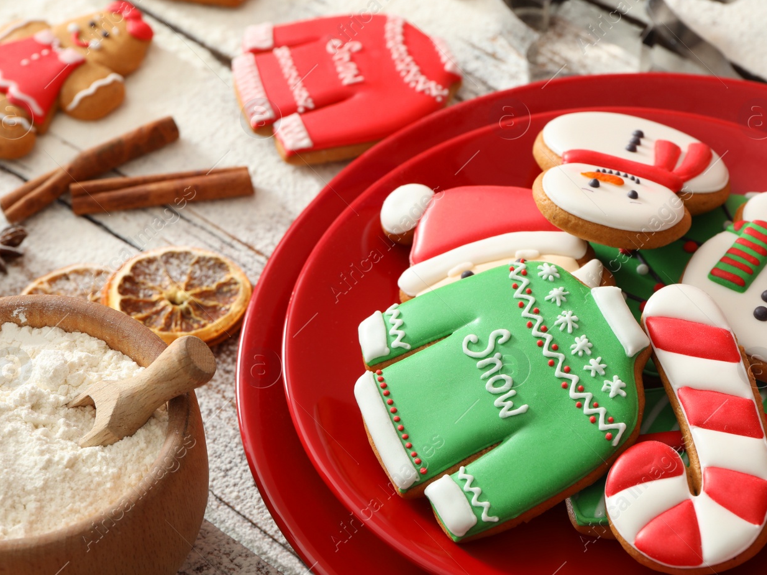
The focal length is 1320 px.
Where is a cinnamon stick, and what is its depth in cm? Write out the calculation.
Position in the image: (163, 191)
Edges: (71, 203), (250, 181)
Size in the image = sqrt((250 - 71)^2 + (203 - 181)^2) = 180 px
Real size ≈ 6.8 cm
Depth = focal length * real size / size in the image = 1320 * 6.8 / 180 = 49.9 cm
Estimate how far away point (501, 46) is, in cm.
54.3
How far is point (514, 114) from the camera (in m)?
0.46
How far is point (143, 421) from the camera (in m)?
0.38
